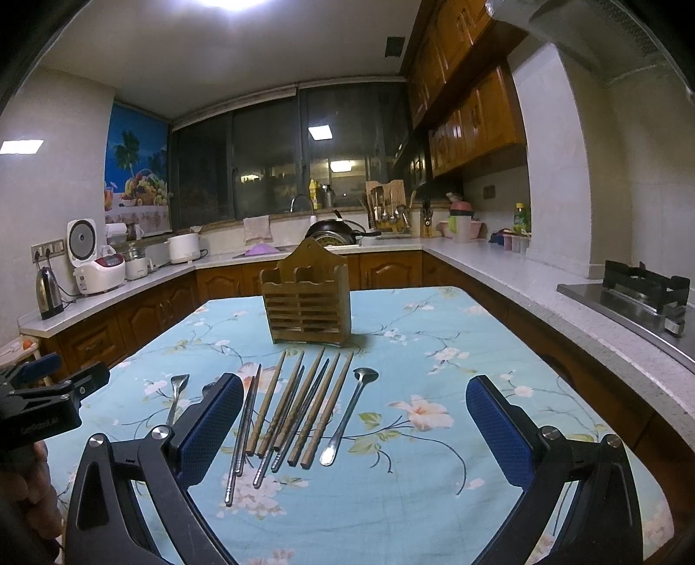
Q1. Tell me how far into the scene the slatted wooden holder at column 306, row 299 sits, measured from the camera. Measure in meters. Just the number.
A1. 0.425

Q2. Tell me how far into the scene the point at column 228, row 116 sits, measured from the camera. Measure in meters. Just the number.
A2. 1.721

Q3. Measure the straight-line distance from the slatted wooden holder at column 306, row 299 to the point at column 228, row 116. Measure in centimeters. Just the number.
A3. 225.4

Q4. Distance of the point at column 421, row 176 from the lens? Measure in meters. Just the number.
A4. 1.876

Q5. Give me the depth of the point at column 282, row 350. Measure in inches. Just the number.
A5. 17.1

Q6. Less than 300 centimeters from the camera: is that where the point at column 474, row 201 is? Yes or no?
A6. yes

